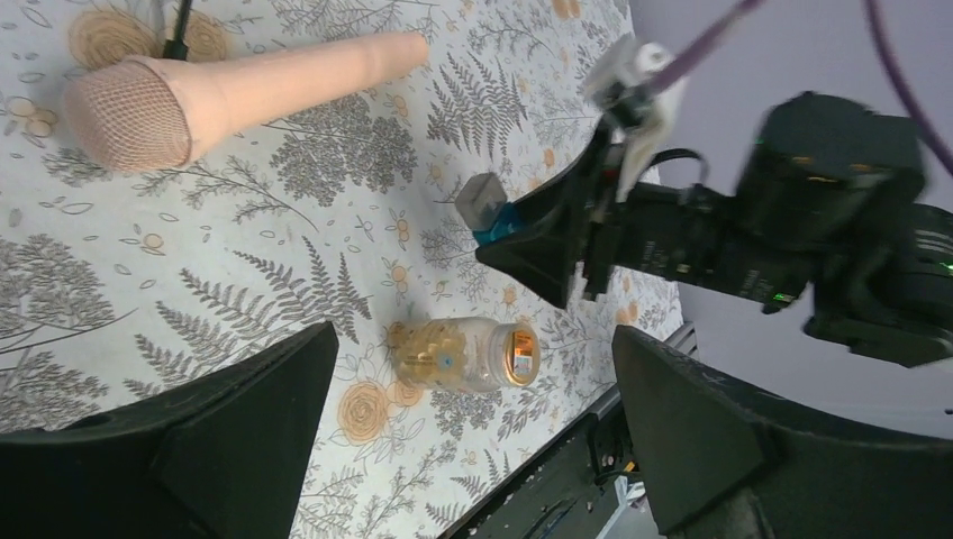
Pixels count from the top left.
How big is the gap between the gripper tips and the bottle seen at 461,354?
That's about 15.5 cm.
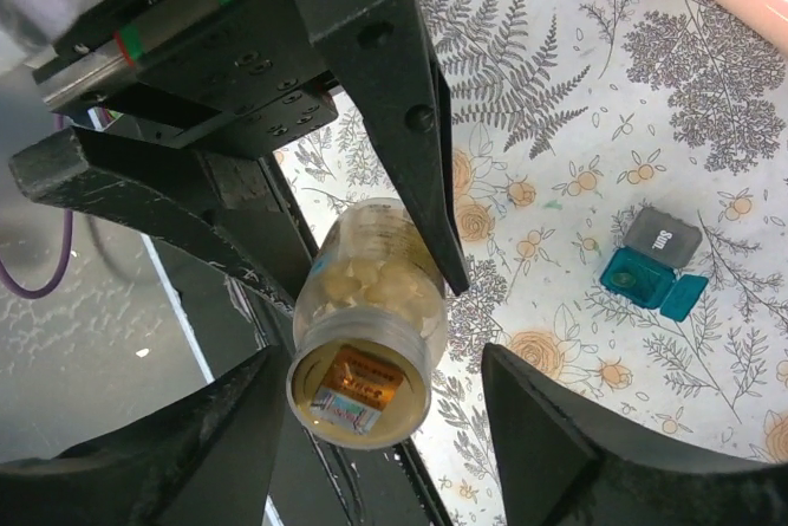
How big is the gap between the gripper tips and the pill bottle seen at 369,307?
That's about 1.6 cm.
